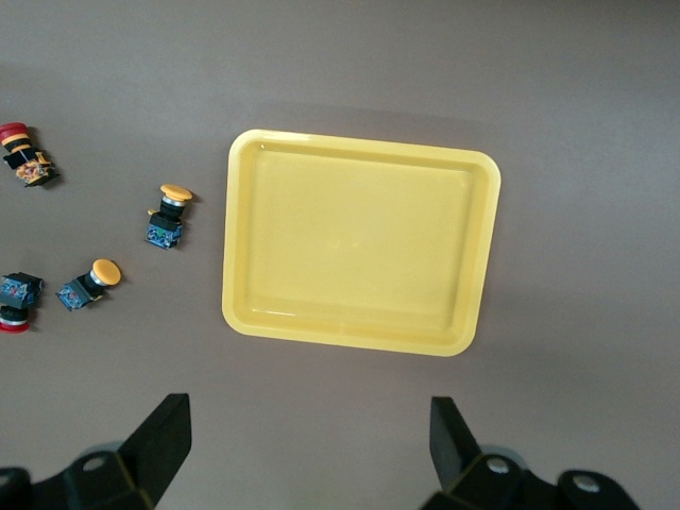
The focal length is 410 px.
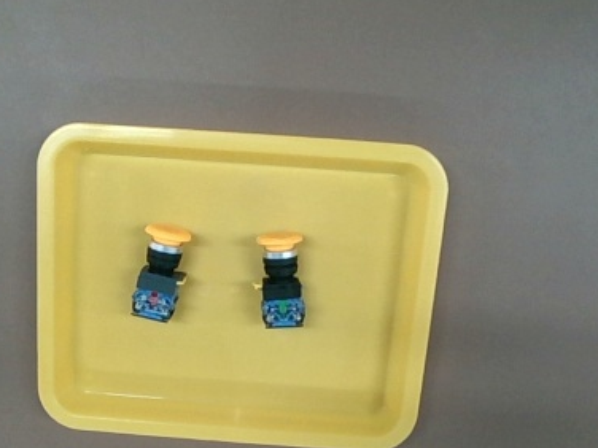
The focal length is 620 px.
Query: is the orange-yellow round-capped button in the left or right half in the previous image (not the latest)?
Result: left
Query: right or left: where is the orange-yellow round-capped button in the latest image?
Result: left
